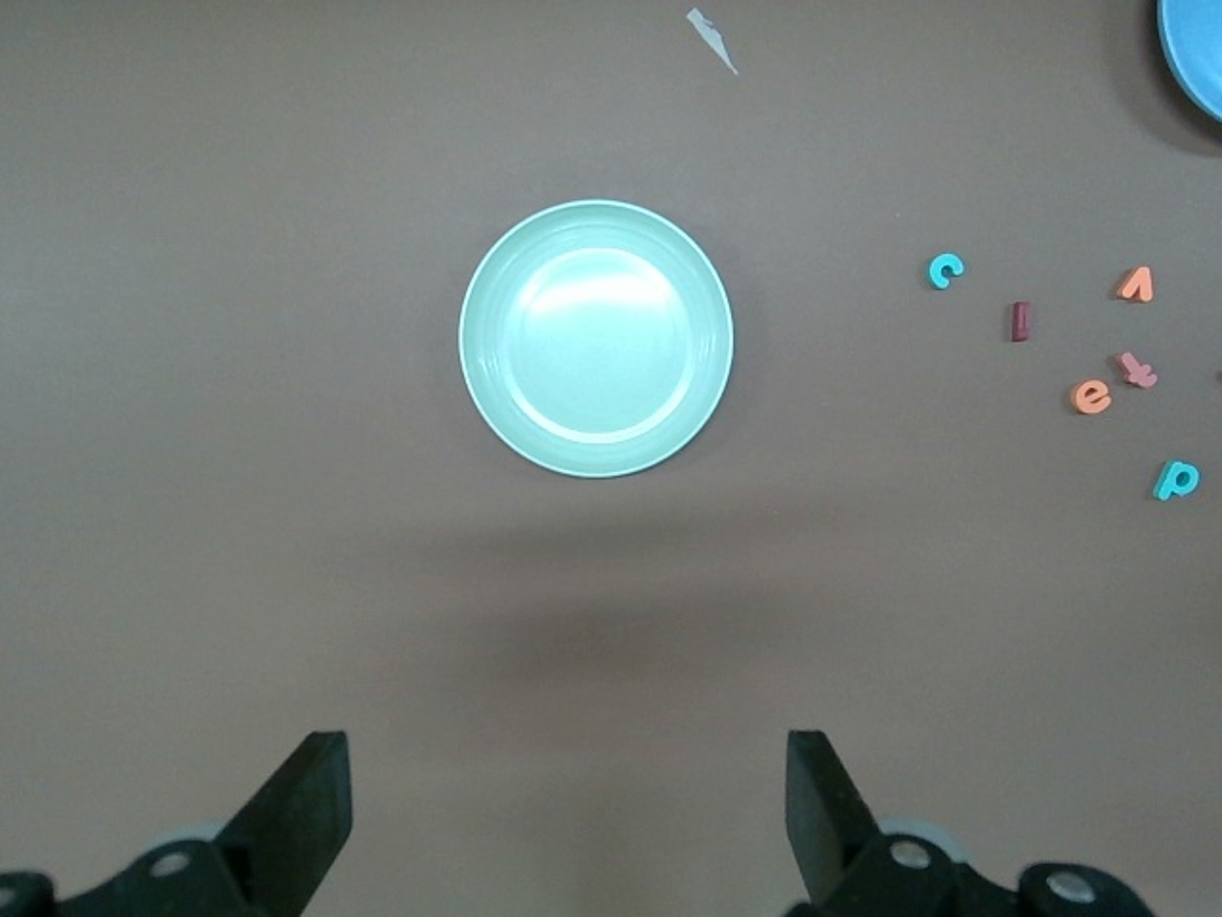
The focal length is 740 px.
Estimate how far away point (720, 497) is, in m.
0.575
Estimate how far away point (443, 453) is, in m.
0.571
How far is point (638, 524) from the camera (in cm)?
57.8
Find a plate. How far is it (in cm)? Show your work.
Position in the image: (596, 329)
Opposite edges: (596, 201), (596, 476)
Size in the image = 476 - 201 = 275 px
Physical size: about 19.7 cm
Depth = focal length * physical size / size in the image = 740 * 19.7 / 275 = 53.0 cm
